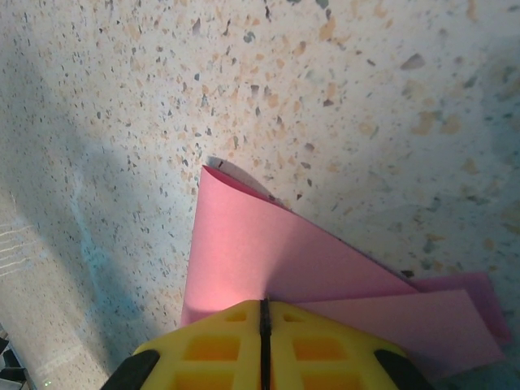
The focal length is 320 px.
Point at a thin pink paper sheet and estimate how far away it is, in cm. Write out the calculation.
Position in the image: (255, 249)
Edges: (191, 244), (500, 313)
Span in the image = sqrt((500 - 191)^2 + (313 - 244)^2) = 317 px
Real span ≈ 8.5 cm
Depth = focal length * real span / span in the image = 320 * 8.5 / 317 = 8.6 cm
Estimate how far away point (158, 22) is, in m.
0.096
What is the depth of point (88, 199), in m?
0.163
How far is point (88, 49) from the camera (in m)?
0.127
